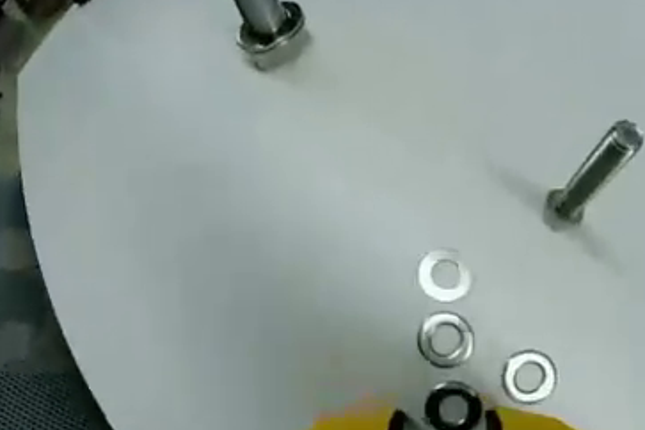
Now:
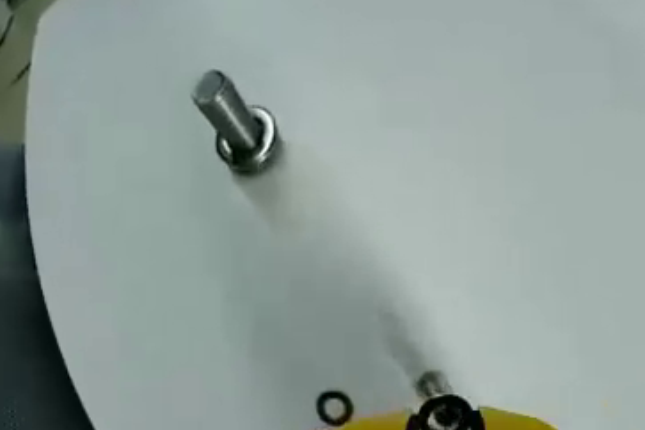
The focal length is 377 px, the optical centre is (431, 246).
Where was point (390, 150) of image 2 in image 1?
[423, 9]
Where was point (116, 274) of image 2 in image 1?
[129, 223]
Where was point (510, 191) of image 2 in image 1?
[555, 20]
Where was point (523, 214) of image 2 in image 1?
[576, 35]
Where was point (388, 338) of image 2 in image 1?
[489, 168]
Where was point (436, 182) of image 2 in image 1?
[481, 22]
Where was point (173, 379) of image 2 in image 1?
[211, 319]
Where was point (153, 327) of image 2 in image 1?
[179, 262]
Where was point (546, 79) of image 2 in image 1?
out of view
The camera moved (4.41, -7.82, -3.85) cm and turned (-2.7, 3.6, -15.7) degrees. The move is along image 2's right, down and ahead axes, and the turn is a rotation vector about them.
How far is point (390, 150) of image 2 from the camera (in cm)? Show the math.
In image 1: (423, 9)
Lens distortion: too large to triangulate
Depth ~ 20.5 cm
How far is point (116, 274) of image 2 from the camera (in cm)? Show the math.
In image 1: (129, 223)
Lens distortion: too large to triangulate
Depth ~ 17.3 cm
